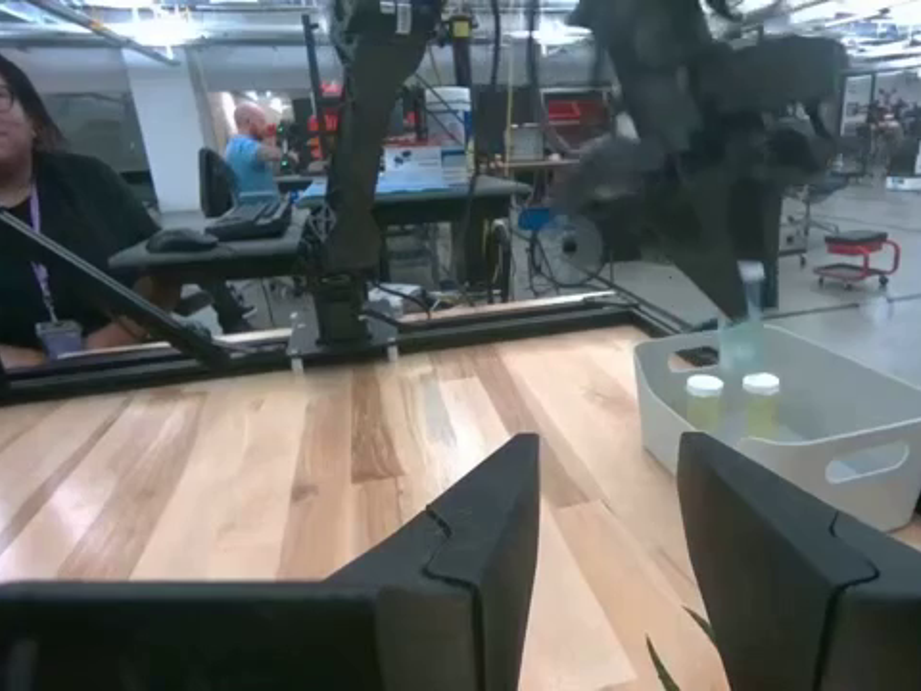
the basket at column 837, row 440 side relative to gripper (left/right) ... Right.
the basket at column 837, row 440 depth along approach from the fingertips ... 211 millimetres.
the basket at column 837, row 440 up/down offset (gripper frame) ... Down 113 millimetres.
